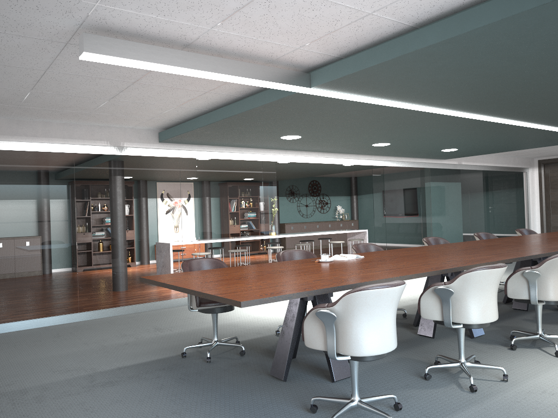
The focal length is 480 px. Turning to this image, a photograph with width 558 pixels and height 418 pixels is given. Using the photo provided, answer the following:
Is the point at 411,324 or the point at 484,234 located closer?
the point at 411,324

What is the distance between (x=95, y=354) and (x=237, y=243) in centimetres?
285

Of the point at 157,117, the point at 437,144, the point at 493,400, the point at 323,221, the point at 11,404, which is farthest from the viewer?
the point at 323,221

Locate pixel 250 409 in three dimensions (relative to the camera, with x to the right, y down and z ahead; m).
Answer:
(-0.16, 1.16, 2.79)

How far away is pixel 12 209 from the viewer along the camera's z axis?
5.03 m

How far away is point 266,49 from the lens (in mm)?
3146

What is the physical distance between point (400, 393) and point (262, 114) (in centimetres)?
263

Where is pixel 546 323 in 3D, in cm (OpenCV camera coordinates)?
(252, 108, 455)

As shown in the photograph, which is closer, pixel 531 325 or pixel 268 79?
pixel 268 79

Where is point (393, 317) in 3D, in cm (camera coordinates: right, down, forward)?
(59, 56, 249)

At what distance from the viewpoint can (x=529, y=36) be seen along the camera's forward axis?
261 cm

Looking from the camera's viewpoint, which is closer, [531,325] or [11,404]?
[11,404]

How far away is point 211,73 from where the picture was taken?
306cm

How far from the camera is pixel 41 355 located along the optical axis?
405 cm

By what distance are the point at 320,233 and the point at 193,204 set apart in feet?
13.2

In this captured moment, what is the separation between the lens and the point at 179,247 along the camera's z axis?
6110 mm

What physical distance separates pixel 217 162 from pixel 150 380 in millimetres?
3617

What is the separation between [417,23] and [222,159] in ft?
13.3

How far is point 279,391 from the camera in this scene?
9.99ft

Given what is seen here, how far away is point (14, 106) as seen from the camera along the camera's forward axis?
4463mm

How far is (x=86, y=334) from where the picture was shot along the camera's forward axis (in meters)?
4.75

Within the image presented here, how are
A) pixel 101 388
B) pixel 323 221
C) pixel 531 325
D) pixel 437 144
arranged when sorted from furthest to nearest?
1. pixel 323 221
2. pixel 437 144
3. pixel 531 325
4. pixel 101 388

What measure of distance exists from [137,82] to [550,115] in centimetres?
406
